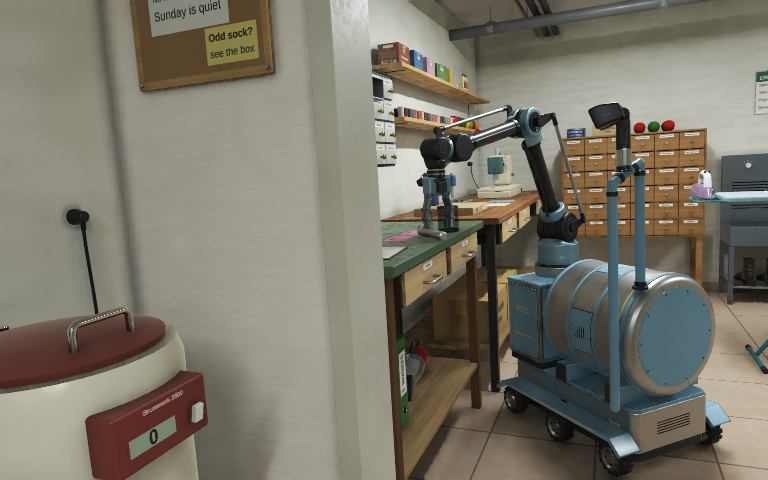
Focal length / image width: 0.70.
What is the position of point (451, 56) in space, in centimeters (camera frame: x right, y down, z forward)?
(50.0, -135.8, 403.1)

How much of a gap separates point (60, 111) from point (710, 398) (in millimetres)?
2714

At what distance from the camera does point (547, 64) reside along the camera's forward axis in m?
4.515

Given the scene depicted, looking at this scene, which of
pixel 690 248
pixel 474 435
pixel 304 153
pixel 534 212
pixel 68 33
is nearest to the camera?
pixel 304 153

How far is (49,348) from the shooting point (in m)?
0.791

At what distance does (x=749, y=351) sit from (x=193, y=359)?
2958 millimetres

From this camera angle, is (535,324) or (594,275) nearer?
(594,275)

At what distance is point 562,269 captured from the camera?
90.94 inches

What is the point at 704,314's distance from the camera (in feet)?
6.312

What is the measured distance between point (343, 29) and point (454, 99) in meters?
3.149

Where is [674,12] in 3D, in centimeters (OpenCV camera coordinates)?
(219.9, -172.2, 412.1)

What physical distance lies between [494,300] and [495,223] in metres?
0.374

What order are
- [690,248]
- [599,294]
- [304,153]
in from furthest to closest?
1. [690,248]
2. [599,294]
3. [304,153]

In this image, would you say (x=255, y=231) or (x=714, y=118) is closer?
(x=255, y=231)

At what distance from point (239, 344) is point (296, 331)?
6.32 inches

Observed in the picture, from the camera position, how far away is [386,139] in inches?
93.51

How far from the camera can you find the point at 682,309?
6.166 ft

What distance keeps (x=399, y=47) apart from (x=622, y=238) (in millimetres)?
2787

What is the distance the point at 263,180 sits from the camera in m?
1.158

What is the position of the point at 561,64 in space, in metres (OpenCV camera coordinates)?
(1.458, -1.442, 4.474)

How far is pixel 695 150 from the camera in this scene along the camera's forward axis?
388.3cm

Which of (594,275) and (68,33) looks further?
(594,275)

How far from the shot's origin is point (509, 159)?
4163mm
